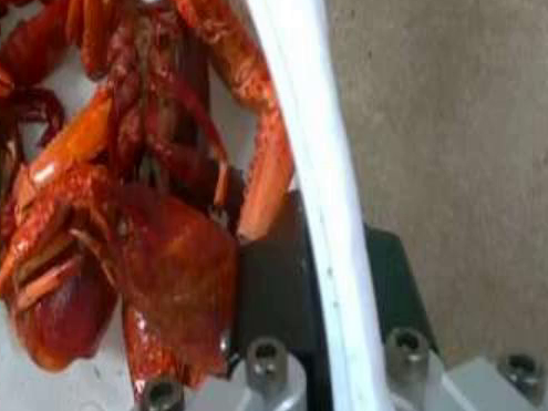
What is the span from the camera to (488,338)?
712 mm

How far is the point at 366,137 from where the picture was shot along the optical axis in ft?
2.383

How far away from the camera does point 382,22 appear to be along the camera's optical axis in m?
0.694

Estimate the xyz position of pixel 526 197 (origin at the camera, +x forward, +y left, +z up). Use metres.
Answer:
(0.671, -0.311, 0.007)

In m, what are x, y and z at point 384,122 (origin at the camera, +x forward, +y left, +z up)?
(0.715, -0.146, 0.082)

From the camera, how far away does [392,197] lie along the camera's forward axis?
728mm

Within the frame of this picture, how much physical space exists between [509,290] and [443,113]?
0.188 m

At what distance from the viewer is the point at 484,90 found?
668 millimetres

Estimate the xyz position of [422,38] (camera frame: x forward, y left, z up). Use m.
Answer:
(0.681, -0.187, 0.158)

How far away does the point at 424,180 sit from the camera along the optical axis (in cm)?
70.9

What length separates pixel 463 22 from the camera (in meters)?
0.663

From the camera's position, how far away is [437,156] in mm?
699

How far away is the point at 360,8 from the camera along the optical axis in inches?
27.55
